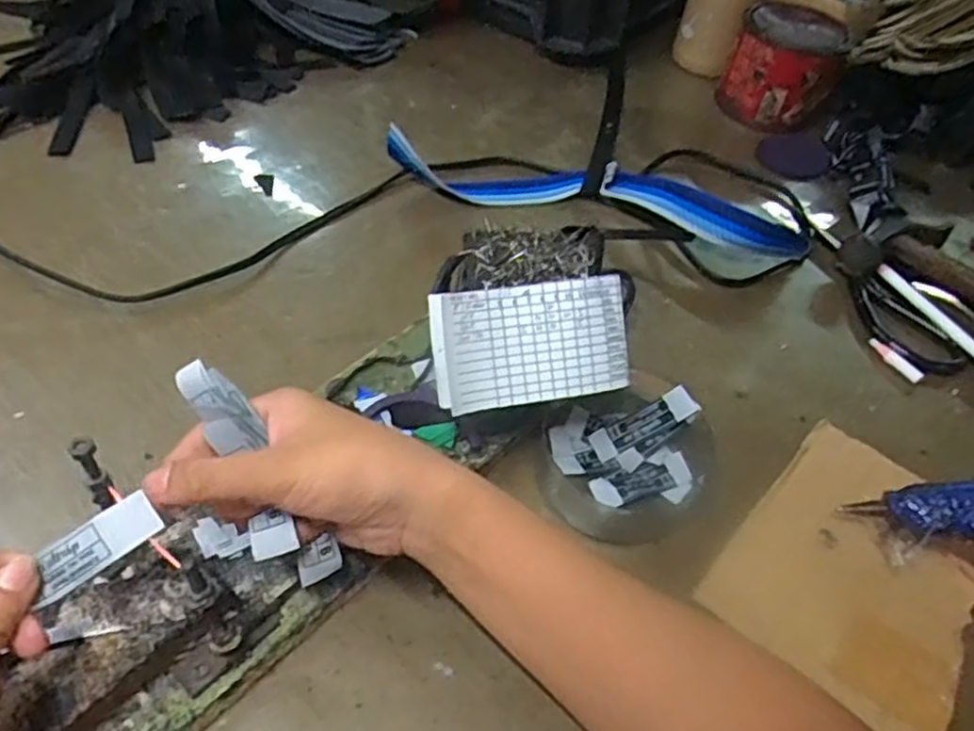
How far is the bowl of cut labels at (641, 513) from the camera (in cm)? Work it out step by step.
Edge pixels: (536, 458), (715, 457)
Physical span ≈ 10.5 cm
Span in the image = √((715 − 536)² + (458 − 457)²) = 179 px
Focal length ≈ 730 px
Distance from the camera = focal length × physical span / span in the image = 730 × 10.5 / 179 = 42.8 cm
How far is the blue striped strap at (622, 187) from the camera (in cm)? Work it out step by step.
Edge pixels: (388, 154), (806, 236)
Physical span ≈ 34.9 cm
Span in the image = √((806 − 388)² + (236 − 154)²) = 426 px
Distance from the camera = focal length × physical span / span in the image = 730 × 34.9 / 426 = 59.8 cm
